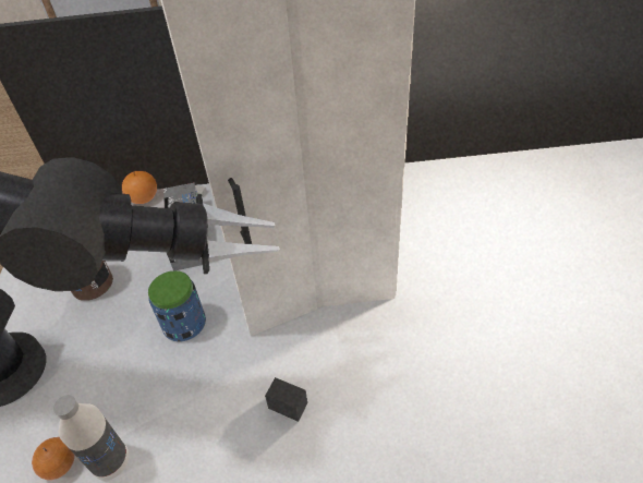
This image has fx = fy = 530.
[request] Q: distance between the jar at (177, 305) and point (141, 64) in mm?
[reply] About 648 millimetres
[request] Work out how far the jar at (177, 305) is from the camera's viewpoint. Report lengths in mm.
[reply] About 952 millimetres
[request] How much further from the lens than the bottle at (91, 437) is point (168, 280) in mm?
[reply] About 211 millimetres
